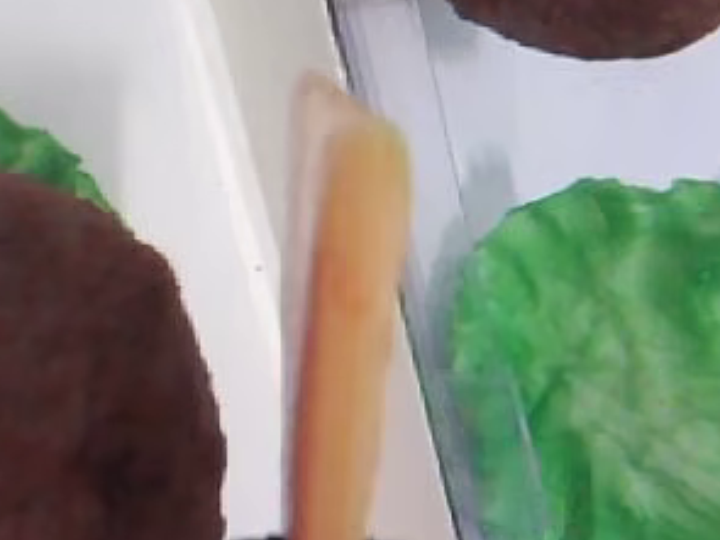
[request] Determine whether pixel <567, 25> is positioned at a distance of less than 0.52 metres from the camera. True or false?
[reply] true
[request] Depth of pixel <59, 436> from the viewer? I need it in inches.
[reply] I'd say 6.9 inches.
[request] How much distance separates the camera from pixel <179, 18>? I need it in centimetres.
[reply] 23.6 centimetres or so.
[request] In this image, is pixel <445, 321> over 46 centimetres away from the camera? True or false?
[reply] false
